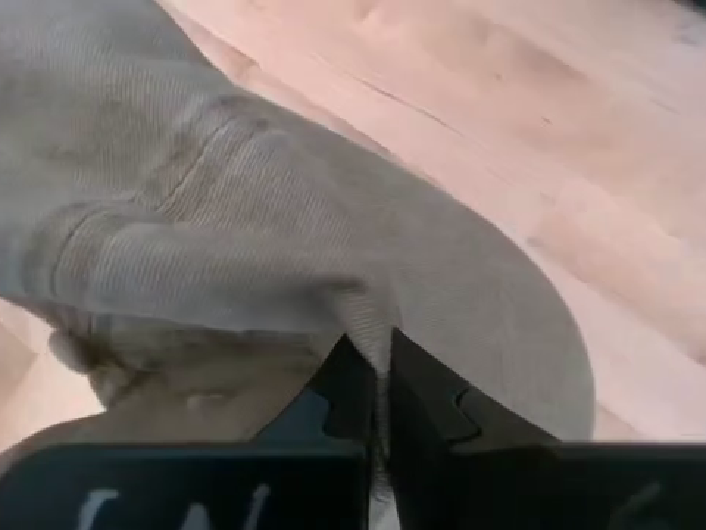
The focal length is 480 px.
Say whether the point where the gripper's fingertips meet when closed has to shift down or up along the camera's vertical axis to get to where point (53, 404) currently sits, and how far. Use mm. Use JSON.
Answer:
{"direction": "down", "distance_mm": 67}

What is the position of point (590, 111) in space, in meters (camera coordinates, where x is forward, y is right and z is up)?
(0.258, 0.126, 0.082)

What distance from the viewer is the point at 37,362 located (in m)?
0.291

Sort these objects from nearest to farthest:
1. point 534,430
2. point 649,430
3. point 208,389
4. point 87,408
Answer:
point 534,430 < point 208,389 < point 649,430 < point 87,408

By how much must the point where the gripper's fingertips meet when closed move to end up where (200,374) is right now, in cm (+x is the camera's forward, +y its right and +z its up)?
(1.4, -4.5, -0.9)

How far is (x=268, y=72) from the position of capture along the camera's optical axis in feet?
0.943

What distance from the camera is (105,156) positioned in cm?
9.9

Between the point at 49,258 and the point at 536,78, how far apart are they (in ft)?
0.841

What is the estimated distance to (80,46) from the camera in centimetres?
9.9

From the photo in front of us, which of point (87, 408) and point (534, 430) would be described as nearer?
point (534, 430)

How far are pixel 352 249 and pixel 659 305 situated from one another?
0.211m

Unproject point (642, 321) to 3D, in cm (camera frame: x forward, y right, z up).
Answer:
(24.5, 14.5, -2.9)

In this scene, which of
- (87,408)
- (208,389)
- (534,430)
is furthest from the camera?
(87,408)

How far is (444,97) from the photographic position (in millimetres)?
270

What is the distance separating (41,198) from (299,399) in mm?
69

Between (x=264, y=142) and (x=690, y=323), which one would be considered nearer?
(x=264, y=142)

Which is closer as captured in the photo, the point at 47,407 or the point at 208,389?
the point at 208,389

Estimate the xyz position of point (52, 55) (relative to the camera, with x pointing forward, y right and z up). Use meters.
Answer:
(0.097, -0.064, 0.044)

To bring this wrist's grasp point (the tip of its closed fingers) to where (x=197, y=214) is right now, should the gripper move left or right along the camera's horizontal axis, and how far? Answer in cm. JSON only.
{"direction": "left", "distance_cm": 3.8}

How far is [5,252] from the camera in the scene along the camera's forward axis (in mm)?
90

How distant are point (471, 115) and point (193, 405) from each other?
21.7 cm

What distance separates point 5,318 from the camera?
297 mm

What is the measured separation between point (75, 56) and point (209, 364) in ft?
0.256

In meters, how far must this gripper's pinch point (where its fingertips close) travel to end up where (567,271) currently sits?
0.178

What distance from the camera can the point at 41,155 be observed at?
0.098 meters

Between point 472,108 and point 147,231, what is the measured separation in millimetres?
220

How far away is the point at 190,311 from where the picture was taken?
0.310 feet
